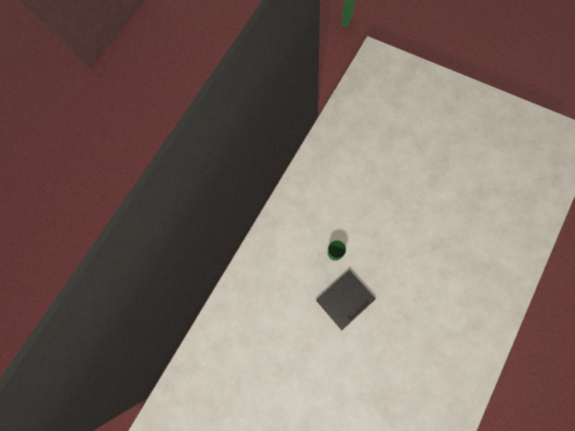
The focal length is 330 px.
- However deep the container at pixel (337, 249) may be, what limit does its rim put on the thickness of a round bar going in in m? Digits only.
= 0.054
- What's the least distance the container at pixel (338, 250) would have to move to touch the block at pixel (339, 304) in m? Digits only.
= 0.043
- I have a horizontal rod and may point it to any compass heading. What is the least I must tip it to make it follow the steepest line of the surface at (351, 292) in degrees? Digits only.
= 1
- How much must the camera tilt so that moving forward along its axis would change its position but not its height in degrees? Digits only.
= 75
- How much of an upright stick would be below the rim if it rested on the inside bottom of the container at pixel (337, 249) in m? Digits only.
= 0.088
